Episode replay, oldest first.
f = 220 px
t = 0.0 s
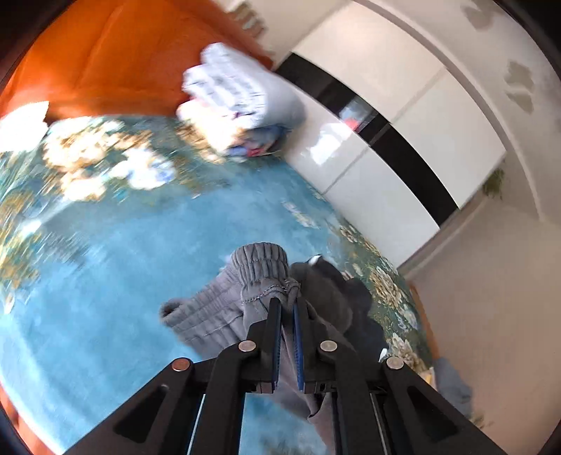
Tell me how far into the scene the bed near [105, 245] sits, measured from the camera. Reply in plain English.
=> The bed near [105, 245] has a depth from the camera of 0.275 meters.
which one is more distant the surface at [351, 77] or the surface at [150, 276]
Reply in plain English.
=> Of the two, the surface at [351, 77] and the surface at [150, 276], the farther is the surface at [351, 77].
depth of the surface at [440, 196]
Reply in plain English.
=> From the lens, the surface at [440, 196] is about 1.503 meters away.
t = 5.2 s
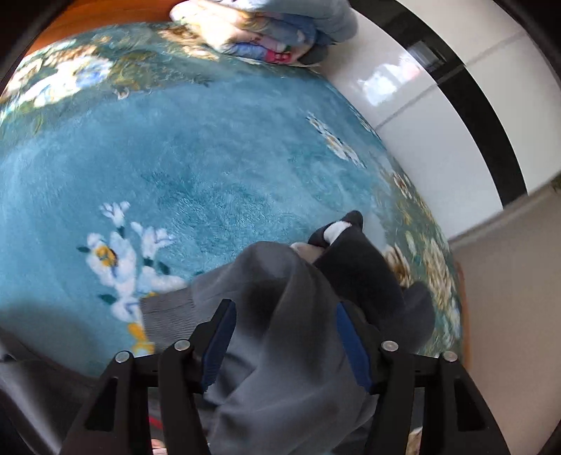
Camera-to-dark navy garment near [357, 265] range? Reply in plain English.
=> The photo places the dark navy garment near [357, 265] at a depth of 0.201 meters.
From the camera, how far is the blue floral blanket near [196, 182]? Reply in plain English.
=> In this image, the depth of the blue floral blanket near [196, 182] is roughly 0.243 meters.
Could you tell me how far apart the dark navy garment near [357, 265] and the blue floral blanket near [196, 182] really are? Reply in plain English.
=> Going straight from the dark navy garment near [357, 265] to the blue floral blanket near [196, 182] covers 0.207 meters.
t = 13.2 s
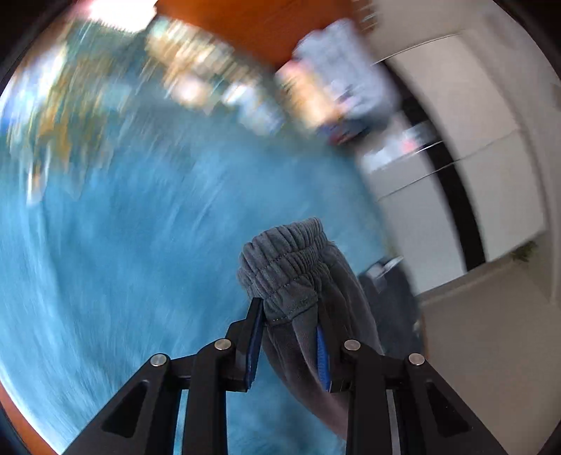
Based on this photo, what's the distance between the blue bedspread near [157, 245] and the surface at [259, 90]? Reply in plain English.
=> The surface at [259, 90] lies at a distance from the blue bedspread near [157, 245] of about 0.650 meters.
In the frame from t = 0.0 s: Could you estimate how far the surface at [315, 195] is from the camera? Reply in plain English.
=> The surface at [315, 195] lies at roughly 1.252 meters from the camera.
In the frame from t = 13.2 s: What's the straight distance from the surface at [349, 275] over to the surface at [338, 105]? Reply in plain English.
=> As the crow flies, the surface at [349, 275] to the surface at [338, 105] is 0.852 meters.
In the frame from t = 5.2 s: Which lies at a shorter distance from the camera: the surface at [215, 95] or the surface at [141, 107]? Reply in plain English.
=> Weighing the surface at [215, 95] against the surface at [141, 107] for camera distance, the nearer is the surface at [141, 107].
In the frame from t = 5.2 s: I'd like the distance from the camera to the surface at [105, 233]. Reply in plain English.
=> The surface at [105, 233] has a depth from the camera of 0.156 meters.
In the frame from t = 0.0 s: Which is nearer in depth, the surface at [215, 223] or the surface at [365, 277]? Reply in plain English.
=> Of the two, the surface at [215, 223] and the surface at [365, 277], the one nearest the camera is the surface at [215, 223].
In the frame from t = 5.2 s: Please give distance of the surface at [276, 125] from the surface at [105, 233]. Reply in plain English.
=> From the surface at [276, 125] to the surface at [105, 233] it is 0.380 meters.
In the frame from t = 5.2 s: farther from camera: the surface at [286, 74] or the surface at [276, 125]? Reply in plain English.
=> Of the surface at [286, 74] and the surface at [276, 125], the more remote from the camera is the surface at [286, 74].
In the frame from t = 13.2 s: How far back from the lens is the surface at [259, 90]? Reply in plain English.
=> The distance from the camera to the surface at [259, 90] is 0.568 meters.
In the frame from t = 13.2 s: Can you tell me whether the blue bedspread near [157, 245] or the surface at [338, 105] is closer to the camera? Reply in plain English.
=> Checking the blue bedspread near [157, 245] against the surface at [338, 105], the one with less depth is the blue bedspread near [157, 245].
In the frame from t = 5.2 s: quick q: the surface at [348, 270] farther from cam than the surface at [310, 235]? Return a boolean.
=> False
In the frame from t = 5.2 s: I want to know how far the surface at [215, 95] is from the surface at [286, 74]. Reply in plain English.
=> The actual distance between the surface at [215, 95] and the surface at [286, 74] is close to 0.479 meters.
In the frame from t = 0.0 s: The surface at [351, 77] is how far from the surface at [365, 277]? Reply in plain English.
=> A straight line from the surface at [365, 277] to the surface at [351, 77] would be 1.434 meters long.
